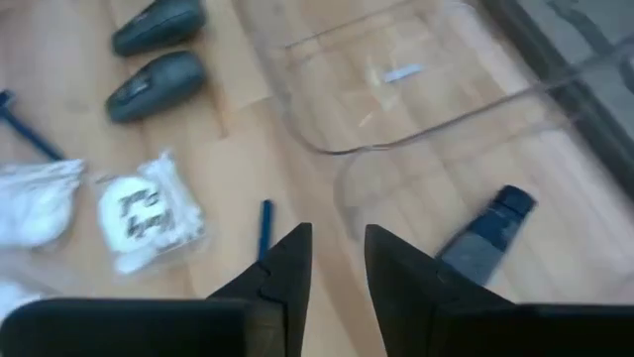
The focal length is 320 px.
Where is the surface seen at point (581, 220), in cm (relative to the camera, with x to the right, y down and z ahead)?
(23.4, 3.5, 27.7)

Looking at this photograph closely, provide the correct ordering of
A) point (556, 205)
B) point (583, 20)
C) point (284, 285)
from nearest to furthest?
point (284, 285), point (556, 205), point (583, 20)

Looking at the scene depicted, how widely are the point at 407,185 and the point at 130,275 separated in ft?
0.88

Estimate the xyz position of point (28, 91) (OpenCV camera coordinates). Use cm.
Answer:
(-32.3, -10.0, 35.9)

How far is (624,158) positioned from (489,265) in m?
0.16

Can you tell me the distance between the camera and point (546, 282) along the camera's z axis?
0.872 ft

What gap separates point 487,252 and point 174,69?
32.3 centimetres

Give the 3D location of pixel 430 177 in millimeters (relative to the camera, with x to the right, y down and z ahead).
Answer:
(108, -3, 298)

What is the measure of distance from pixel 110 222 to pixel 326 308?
0.20 m

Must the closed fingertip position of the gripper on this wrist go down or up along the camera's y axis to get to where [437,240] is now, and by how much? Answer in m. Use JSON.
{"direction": "down", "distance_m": 0.034}

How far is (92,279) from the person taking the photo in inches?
11.48

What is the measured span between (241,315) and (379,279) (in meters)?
0.06

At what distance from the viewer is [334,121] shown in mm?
321

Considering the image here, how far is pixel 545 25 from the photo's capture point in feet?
1.03

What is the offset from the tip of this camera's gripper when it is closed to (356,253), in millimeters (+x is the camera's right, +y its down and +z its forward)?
(26, 46, 174)

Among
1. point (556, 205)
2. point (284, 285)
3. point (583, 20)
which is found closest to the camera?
point (284, 285)

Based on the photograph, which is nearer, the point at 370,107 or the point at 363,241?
the point at 363,241

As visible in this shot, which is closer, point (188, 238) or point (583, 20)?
point (188, 238)

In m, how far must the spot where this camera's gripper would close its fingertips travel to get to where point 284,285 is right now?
0.05

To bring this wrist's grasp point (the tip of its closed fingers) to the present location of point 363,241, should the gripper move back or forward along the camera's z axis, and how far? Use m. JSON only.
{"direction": "forward", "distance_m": 0.177}

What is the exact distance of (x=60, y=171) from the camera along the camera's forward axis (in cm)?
31.1

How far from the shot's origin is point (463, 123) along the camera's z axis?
0.31m

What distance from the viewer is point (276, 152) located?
316 mm

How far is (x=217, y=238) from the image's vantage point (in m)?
0.29

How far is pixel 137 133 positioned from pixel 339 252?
9.48 inches

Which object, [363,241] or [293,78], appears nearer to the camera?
[363,241]

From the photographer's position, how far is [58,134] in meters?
0.34
